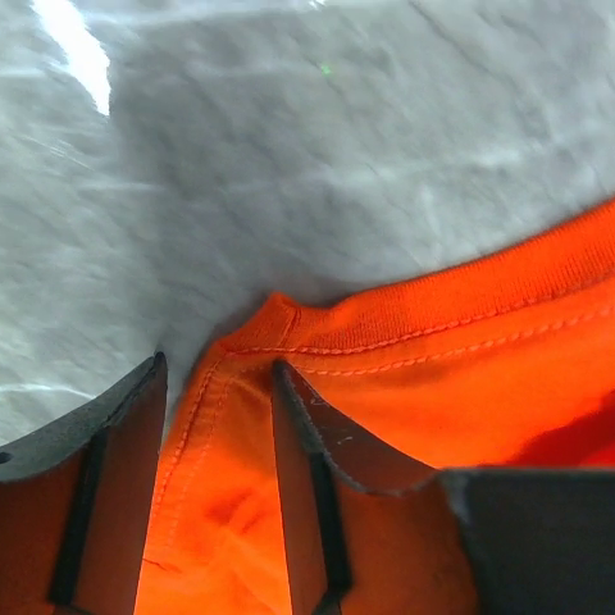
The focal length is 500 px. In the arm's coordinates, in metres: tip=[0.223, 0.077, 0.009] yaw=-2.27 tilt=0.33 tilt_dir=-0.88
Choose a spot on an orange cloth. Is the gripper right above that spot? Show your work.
Orange cloth: at (509, 358)
Where the gripper would land: (217, 370)
Error right in the image ≈ 0.084 m
Error up in the image ≈ 0.008 m
Image right, in the arm's axes = (cos(yaw), sin(yaw)) = (cos(-2.27), sin(-2.27)) = (-0.644, -0.765)
Image up, in the arm's axes = (-sin(yaw), cos(yaw)) = (0.765, -0.644)
Move = error right × image right + error up × image up = 0.084 × (-0.644, -0.765) + 0.008 × (0.765, -0.644) = (-0.048, -0.069) m
Goal = tip + move = (0.223, 0.077) + (-0.048, -0.069) = (0.175, 0.008) m
Length of the move = √((-0.048)² + (-0.069)²) = 0.084 m
Lined up (within 0.02 m)? 0.084 ≥ 0.02, so no
